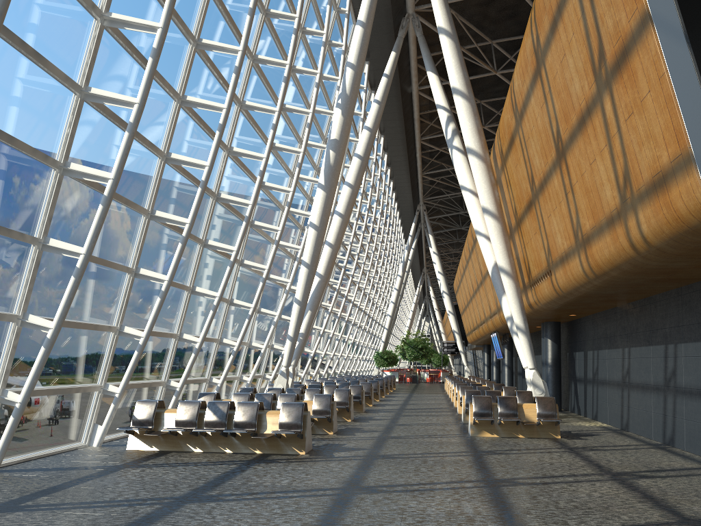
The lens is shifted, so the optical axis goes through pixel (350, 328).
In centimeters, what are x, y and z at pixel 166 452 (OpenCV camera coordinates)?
(-319, 215, 1049)

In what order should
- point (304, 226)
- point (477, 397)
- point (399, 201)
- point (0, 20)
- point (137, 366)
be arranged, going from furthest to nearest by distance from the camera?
1. point (399, 201)
2. point (304, 226)
3. point (477, 397)
4. point (137, 366)
5. point (0, 20)

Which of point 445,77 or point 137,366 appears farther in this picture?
point 445,77

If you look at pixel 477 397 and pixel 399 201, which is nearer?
pixel 477 397

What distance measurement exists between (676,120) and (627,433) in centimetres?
920

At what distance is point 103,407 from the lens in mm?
11511

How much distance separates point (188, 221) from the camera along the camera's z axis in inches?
437

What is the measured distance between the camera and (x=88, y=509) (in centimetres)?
640

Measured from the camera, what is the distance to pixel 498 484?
7.88 meters

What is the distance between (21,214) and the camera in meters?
8.14

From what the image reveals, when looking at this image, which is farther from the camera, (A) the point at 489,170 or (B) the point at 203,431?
(A) the point at 489,170

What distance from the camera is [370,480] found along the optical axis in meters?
8.10

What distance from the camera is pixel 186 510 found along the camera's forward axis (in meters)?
6.38

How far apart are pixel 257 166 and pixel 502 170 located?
21.7ft

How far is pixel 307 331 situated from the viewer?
19605mm

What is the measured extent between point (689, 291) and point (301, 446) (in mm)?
7492

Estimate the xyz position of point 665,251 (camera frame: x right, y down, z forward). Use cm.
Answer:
(421, -103, 808)

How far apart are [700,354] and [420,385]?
33.1 m

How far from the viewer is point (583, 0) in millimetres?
8073

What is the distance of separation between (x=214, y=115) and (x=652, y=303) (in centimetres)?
1015

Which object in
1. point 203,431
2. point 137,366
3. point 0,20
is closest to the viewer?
point 0,20

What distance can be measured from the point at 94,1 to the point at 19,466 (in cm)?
678

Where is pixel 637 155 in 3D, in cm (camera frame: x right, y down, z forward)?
(363, -218, 763)
